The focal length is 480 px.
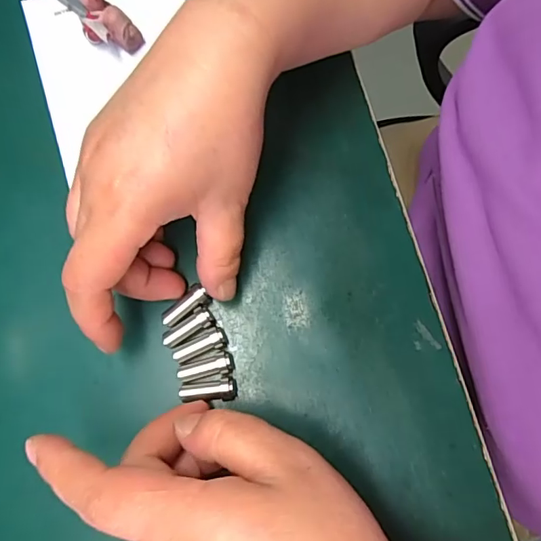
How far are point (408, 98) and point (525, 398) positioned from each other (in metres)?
0.45

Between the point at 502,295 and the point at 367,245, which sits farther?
the point at 367,245

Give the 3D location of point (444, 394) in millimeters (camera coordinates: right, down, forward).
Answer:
(85, 60, 240)

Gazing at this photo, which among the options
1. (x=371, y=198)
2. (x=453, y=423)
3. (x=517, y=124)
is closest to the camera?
(x=517, y=124)

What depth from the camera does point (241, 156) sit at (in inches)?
7.84

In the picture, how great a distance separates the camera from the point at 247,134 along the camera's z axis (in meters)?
0.20

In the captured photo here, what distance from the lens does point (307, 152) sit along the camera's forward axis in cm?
26.9

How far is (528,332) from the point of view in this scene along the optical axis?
207 millimetres

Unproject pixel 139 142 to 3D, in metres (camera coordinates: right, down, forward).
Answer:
(-0.049, -0.049, 0.181)

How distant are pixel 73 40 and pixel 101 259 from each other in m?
0.18

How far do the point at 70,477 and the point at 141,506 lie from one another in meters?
0.03

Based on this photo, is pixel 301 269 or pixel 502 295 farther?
pixel 301 269

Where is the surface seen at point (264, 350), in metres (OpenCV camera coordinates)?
(-0.003, 0.040, 0.247)

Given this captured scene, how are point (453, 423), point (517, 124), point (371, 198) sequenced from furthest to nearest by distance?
point (371, 198), point (453, 423), point (517, 124)

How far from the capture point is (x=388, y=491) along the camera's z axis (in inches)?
9.12

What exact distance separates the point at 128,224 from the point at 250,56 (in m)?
0.08

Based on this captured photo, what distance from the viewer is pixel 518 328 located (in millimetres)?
211

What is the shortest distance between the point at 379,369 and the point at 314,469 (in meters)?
0.08

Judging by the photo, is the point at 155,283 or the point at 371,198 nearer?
the point at 155,283

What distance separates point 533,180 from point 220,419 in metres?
0.16

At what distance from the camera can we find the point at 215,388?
23.5 cm

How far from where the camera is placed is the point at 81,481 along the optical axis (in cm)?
17.0

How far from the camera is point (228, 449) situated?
18.7cm
